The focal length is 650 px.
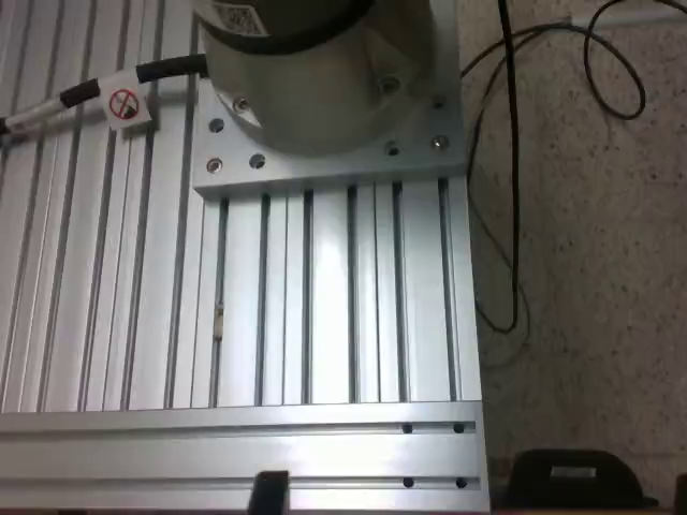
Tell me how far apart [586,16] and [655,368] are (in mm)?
722

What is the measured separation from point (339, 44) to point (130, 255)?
0.703ft

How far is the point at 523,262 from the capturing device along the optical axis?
1.225 metres

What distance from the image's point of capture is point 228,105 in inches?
16.69

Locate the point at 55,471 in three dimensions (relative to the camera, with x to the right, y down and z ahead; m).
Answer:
(-0.182, 0.135, 0.421)

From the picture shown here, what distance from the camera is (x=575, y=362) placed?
1153 mm

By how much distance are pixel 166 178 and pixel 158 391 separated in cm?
15.1

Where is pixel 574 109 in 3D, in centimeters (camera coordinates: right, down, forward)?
(45.6, -29.4, 129.9)

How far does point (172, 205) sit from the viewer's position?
464 mm

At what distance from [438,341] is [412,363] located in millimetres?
20

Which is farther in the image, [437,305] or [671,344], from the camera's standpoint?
[671,344]

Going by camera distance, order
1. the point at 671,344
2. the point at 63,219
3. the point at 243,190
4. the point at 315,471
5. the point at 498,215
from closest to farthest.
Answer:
1. the point at 315,471
2. the point at 243,190
3. the point at 63,219
4. the point at 671,344
5. the point at 498,215

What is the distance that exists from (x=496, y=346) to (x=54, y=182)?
880 mm

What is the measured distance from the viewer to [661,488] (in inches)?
42.33

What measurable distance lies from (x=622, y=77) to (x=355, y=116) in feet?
3.529

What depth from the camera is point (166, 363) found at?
430 mm

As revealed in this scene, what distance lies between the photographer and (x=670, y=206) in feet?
3.958

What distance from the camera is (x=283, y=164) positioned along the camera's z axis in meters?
0.436

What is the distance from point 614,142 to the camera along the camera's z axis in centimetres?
126.3

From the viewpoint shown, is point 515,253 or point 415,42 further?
point 515,253

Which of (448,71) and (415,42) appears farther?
(448,71)

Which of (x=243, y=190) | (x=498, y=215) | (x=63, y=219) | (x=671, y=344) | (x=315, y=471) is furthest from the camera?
(x=498, y=215)

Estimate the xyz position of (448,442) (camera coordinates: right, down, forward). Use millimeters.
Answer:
(60, 104, 374)
